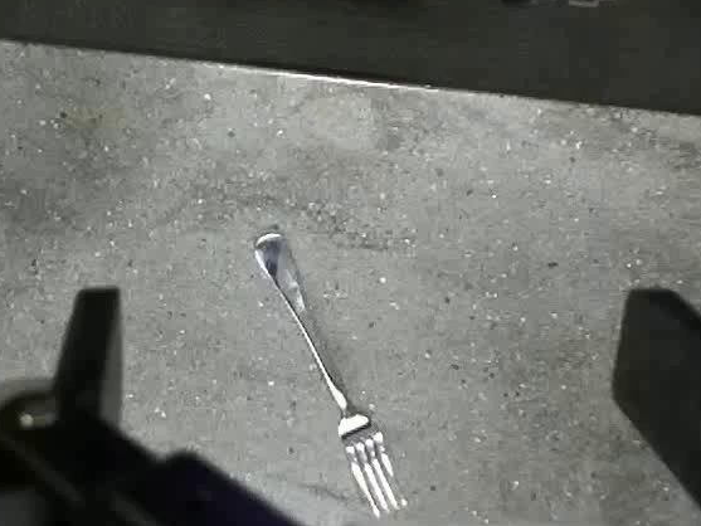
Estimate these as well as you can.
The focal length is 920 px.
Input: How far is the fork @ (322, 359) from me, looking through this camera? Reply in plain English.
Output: The range from the camera to the fork @ (322, 359) is 59.4 centimeters.
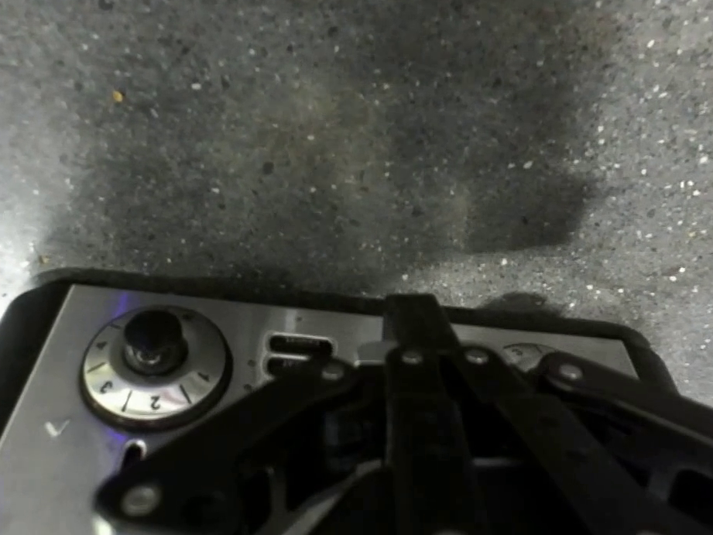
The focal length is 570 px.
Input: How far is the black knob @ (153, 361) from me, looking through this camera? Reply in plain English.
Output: The range from the camera to the black knob @ (153, 361) is 18.0 centimeters.
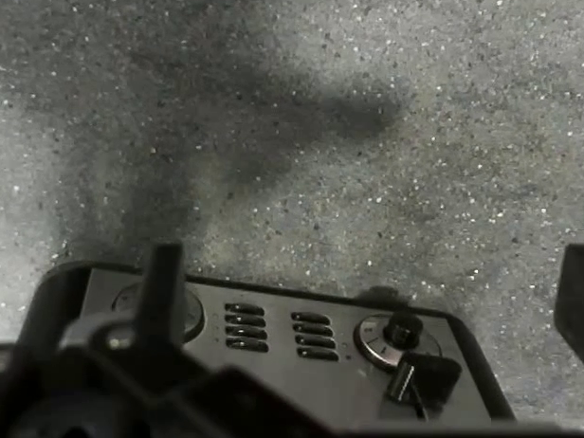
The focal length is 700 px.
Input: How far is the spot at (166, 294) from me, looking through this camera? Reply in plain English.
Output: The range from the camera to the spot at (166, 294) is 13.2 centimeters.
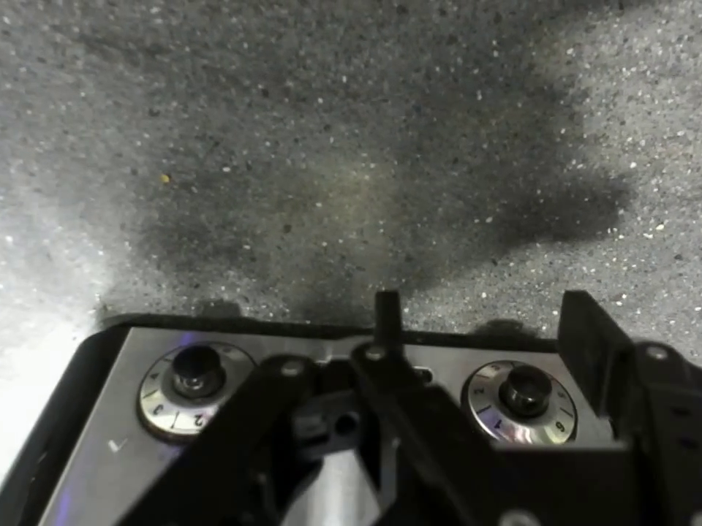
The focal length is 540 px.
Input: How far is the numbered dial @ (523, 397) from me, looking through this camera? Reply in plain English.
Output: The range from the camera to the numbered dial @ (523, 397) is 21.9 centimeters.
